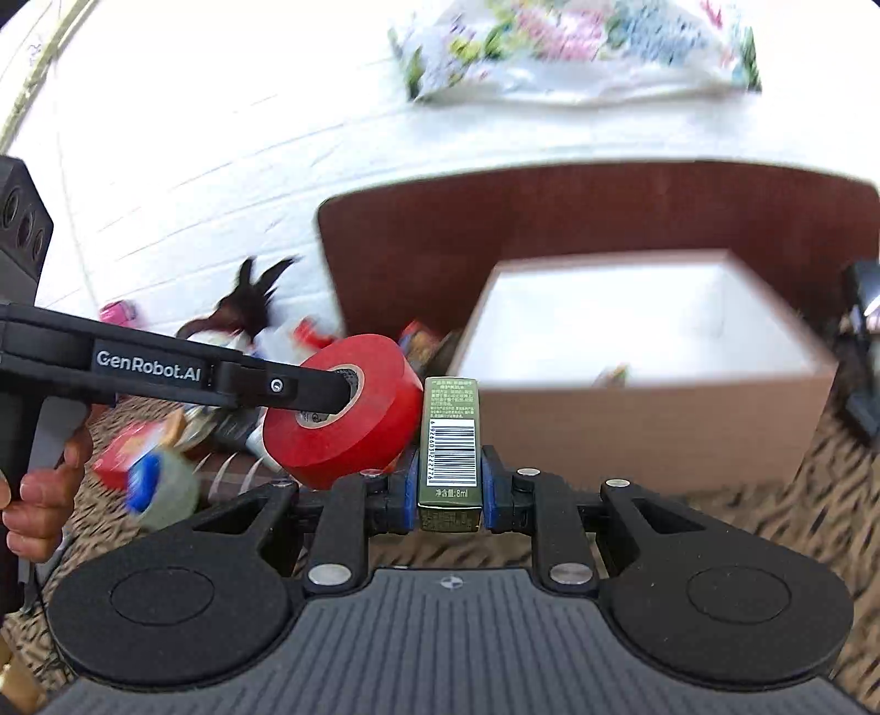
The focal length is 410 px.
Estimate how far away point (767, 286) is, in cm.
44.2
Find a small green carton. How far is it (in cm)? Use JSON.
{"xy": [450, 480], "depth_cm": 11.8}
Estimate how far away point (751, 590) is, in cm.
4.2
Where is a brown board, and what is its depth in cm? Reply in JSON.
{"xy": [413, 249], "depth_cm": 52.1}
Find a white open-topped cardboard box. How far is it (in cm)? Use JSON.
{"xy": [722, 398], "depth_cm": 23.6}
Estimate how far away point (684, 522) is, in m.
0.068
